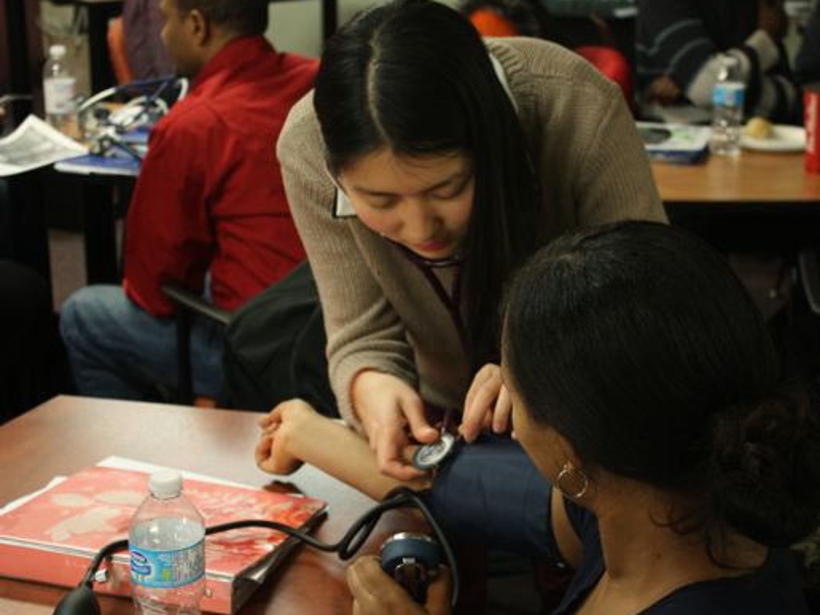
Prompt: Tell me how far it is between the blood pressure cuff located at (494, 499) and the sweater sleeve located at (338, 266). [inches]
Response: Estimated: 18.4 in.

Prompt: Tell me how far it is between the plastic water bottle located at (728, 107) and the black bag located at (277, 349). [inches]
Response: Estimated: 62.9 in.

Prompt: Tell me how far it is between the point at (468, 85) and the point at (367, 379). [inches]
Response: Estimated: 16.5 in.

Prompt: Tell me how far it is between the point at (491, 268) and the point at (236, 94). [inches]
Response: Estimated: 49.1 in.

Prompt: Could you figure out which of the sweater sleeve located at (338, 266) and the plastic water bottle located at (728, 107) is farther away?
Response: the plastic water bottle

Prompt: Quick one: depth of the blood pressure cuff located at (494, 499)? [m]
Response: I'd estimate 2.472 m.

